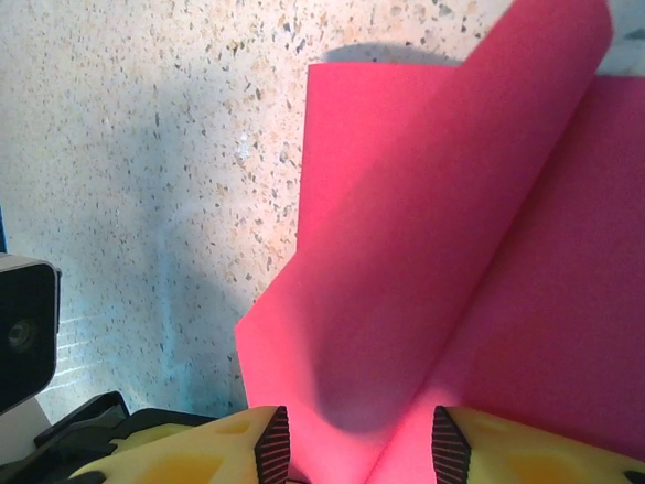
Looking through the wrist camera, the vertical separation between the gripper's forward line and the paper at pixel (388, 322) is 2.0 centimeters up.
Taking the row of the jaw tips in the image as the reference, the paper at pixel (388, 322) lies above it.
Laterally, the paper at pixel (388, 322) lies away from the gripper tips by 0.6 centimeters to the right.
